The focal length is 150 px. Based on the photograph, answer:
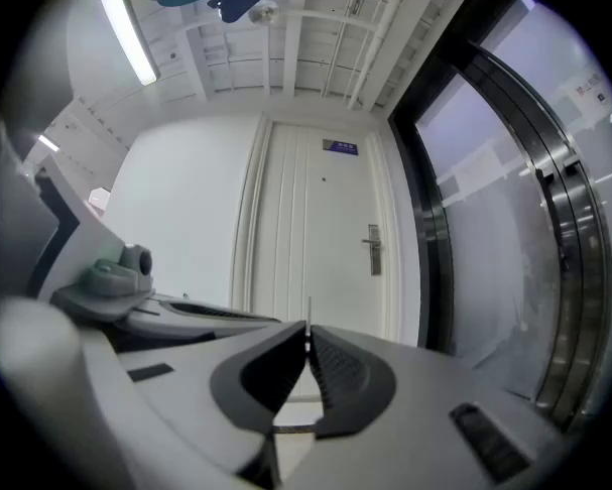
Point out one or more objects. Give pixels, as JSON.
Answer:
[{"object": "thin key", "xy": [309, 312]}]

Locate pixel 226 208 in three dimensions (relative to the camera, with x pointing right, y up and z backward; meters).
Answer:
(-0.464, 0.214, -0.821)

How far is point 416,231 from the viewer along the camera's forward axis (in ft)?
3.073

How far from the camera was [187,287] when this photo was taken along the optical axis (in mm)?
715

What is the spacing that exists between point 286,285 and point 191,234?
63.5cm

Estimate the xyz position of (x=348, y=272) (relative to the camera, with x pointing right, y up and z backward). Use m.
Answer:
(0.249, -0.164, -0.868)

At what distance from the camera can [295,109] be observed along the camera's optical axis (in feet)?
3.434

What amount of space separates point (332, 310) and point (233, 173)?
102.3cm

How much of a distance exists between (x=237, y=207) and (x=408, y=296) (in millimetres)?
1193

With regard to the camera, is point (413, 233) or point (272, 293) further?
point (413, 233)

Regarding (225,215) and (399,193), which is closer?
(225,215)

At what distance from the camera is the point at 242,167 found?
88.0cm

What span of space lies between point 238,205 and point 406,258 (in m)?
1.100

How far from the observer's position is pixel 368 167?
3.387ft

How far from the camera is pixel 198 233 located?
2.546 ft

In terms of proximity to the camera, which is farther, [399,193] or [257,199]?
[399,193]

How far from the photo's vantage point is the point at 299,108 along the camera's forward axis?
1055 mm

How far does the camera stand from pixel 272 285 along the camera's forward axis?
0.808 metres
